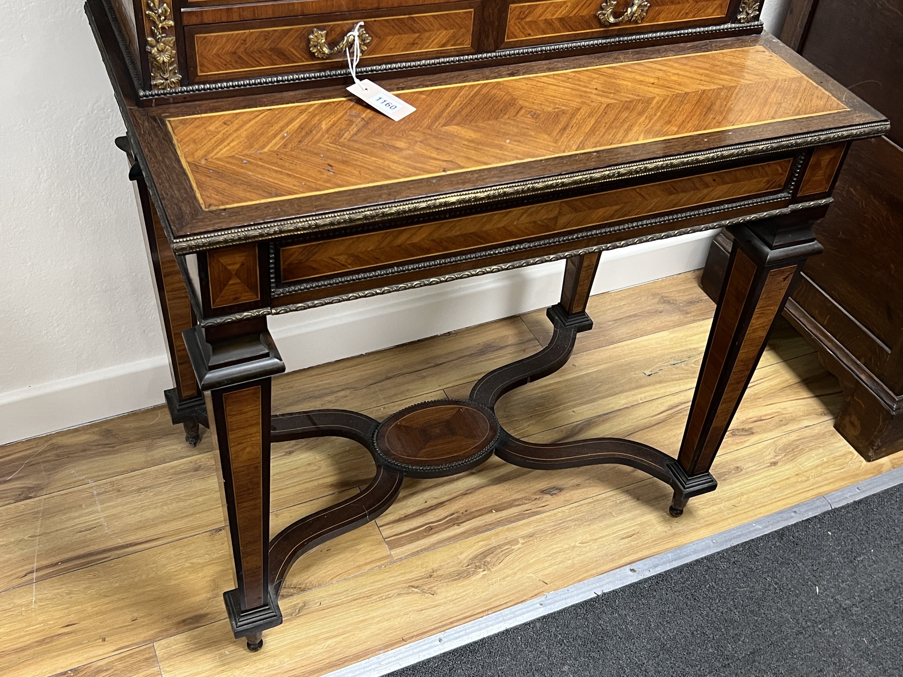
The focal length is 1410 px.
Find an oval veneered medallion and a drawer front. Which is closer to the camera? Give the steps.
Oval veneered medallion: at (437, 437), depth ≈ 205.1 cm
Drawer front: at (528, 220), depth ≈ 159.2 cm
Comparison: 159.2 < 205.1
Answer: drawer front
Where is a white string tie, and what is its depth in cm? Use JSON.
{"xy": [356, 52], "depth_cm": 162.0}
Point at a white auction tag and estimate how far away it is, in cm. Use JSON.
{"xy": [381, 99], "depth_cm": 161.1}
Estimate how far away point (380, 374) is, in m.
2.358
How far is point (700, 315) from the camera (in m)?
2.572
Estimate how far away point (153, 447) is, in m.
2.182
